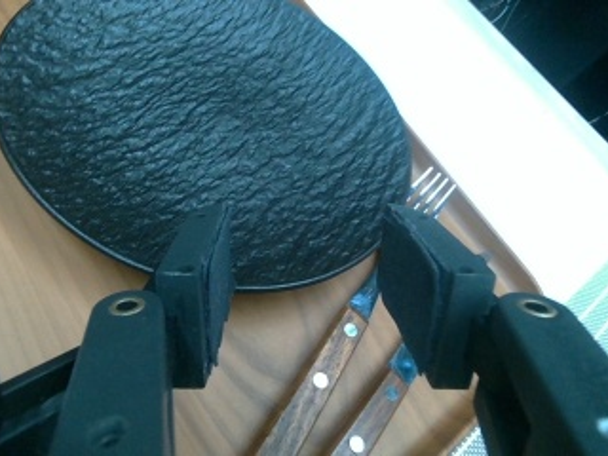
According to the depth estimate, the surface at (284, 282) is 168 millimeters from the camera.
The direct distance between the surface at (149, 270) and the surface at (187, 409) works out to 53 millimeters.
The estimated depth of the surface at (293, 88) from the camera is 243 millimeters.
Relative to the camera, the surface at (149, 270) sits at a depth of 149 millimeters.
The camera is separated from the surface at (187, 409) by 149 millimeters.
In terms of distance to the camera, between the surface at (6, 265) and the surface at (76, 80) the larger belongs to the surface at (76, 80).
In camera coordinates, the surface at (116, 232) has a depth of 154 millimeters.
